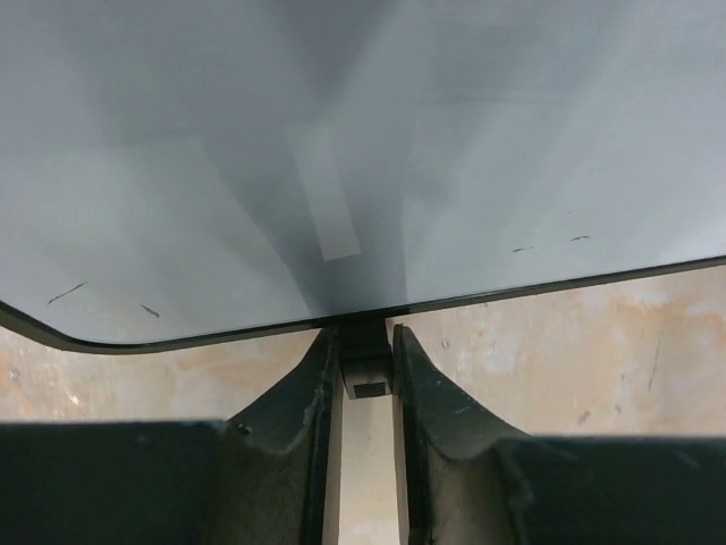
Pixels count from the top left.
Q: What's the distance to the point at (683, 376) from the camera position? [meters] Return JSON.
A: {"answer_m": 0.174}
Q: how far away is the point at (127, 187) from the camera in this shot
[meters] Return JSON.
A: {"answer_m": 0.074}
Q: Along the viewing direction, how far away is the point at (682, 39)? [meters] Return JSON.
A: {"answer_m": 0.061}
